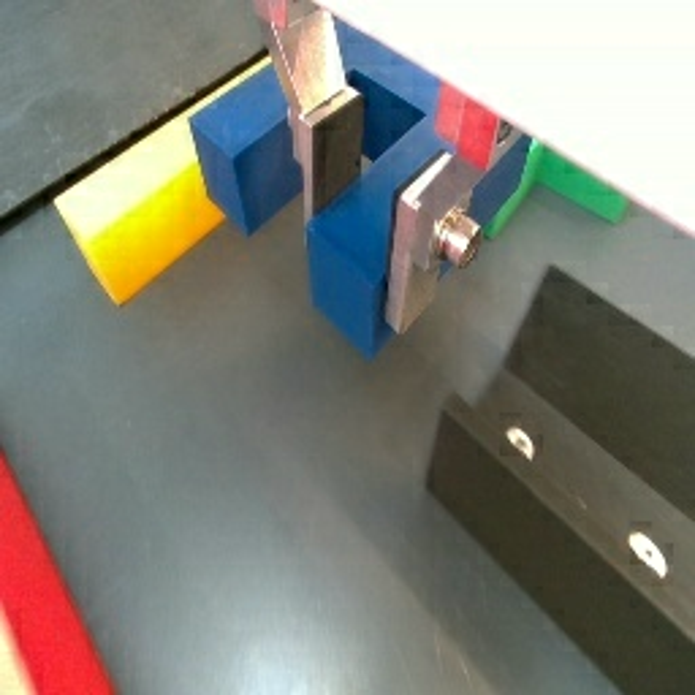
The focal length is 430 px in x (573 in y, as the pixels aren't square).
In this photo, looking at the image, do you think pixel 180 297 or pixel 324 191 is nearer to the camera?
pixel 324 191

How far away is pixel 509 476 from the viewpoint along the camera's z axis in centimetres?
13.0

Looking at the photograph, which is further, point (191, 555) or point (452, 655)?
point (191, 555)

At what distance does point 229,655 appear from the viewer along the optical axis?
0.499ft

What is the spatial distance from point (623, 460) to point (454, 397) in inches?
3.36

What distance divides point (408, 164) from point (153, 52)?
0.24m

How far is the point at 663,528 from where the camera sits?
0.520 ft

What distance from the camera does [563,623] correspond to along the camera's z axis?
0.15 m

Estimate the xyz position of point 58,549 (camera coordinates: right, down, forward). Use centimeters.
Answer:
(-11.5, 6.1, 17.2)

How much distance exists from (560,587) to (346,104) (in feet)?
0.45

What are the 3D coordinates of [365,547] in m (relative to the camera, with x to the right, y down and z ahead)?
(0.010, 0.058, 0.168)

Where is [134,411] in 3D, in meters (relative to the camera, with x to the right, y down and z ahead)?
(-0.098, 0.022, 0.202)

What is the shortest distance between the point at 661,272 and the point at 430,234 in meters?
0.18

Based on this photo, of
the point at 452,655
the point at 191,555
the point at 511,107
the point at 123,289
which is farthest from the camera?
the point at 123,289

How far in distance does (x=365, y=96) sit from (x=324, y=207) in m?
0.07

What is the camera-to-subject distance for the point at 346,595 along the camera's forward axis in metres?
0.16

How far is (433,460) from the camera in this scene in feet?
0.53

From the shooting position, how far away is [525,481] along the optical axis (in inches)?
4.96

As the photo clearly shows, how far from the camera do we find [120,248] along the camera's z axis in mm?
220

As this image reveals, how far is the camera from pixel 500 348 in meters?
0.21

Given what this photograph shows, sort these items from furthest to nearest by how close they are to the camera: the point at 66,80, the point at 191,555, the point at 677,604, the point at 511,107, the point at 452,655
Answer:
1. the point at 66,80
2. the point at 191,555
3. the point at 452,655
4. the point at 677,604
5. the point at 511,107

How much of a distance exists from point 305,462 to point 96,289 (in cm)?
14.9
